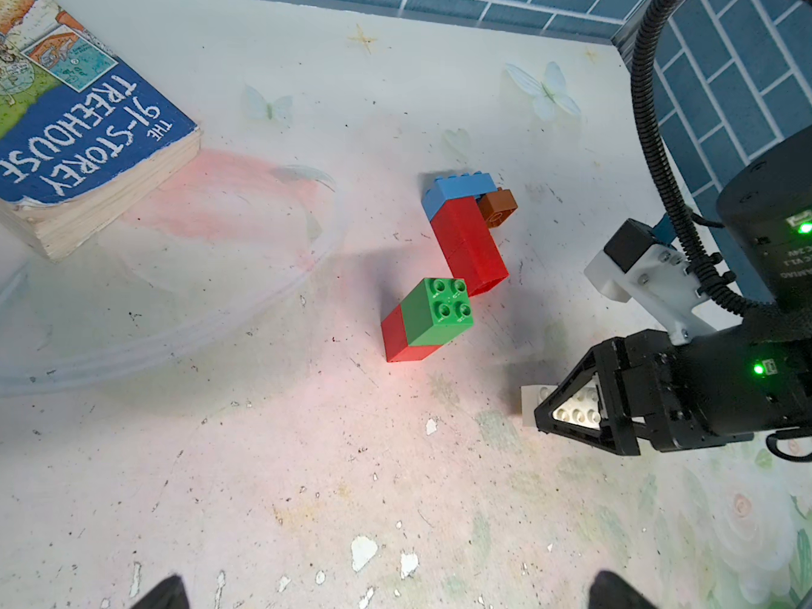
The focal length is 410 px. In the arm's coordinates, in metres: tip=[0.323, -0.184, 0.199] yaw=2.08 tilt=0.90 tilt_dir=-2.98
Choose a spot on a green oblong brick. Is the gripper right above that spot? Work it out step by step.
Green oblong brick: pixel (435, 305)
Going straight down, the gripper lands at: (270, 536)
Gap right in the image: about 0.080 m
Gap up in the image: about 0.129 m
Image right, in the arm's axes = (cos(yaw), sin(yaw)) = (cos(2.08), sin(2.08)) = (-0.487, 0.873)
Image up, in the arm's axes = (-sin(yaw), cos(yaw)) = (-0.873, -0.487)
Move = gap right * image right + gap up * image up = 0.080 * (-0.487, 0.873) + 0.129 * (-0.873, -0.487) = (-0.152, 0.007) m
Target = tip + move = (0.323, -0.184) + (-0.152, 0.007) = (0.171, -0.177) m
Length of the move = sqrt((-0.152)^2 + 0.007^2) = 0.152 m
Lined up (within 0.02 m)? 0.152 >= 0.02, so no
